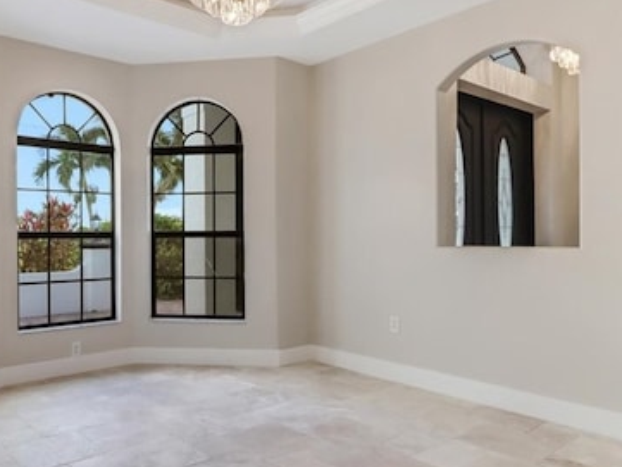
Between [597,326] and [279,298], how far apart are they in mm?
2512

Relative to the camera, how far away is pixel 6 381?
12.8 ft

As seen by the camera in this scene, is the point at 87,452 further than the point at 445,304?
No

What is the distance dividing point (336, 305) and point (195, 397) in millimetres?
1771

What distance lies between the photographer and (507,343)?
397cm

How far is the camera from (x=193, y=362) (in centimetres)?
486

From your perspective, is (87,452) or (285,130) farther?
(285,130)

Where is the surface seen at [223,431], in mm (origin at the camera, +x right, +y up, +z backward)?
(-568, -1274, -3163)

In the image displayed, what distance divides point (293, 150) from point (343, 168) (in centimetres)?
53

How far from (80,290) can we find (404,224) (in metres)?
3.09

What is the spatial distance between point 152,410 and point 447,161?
3.07 m

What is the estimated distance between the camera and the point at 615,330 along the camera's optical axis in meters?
3.51

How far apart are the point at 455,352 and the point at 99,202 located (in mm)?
3515

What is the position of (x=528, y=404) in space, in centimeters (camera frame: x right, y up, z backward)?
(149, -121, -384)

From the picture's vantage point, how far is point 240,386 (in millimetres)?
4167

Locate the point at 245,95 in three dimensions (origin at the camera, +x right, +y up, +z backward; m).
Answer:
(-0.66, 1.32, -5.00)

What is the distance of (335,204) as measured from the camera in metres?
5.11

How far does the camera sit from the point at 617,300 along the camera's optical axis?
3.51 metres

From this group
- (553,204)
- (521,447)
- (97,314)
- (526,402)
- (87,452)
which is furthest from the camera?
(553,204)

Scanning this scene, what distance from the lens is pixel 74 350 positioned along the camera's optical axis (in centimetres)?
442

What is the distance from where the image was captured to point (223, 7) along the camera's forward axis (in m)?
2.99

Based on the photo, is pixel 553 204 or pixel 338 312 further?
pixel 553 204

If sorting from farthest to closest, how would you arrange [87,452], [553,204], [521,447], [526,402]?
[553,204], [526,402], [521,447], [87,452]
